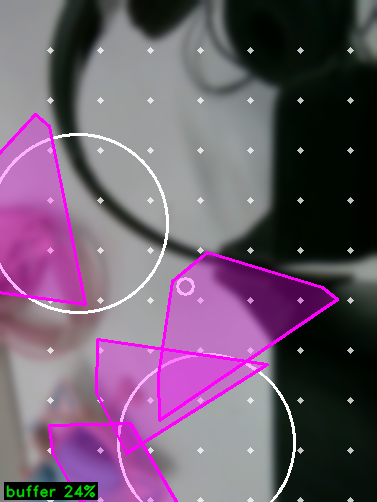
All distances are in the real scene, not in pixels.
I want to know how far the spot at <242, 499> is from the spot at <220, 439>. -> 6.2cm
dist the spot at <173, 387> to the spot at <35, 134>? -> 41.9cm
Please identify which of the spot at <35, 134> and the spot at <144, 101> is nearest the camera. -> the spot at <144, 101>
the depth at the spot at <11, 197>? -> 47.9cm
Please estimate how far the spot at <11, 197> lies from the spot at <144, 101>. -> 25.8cm
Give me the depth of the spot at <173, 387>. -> 36.3cm
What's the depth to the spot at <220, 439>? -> 33.9cm
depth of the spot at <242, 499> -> 32.7cm
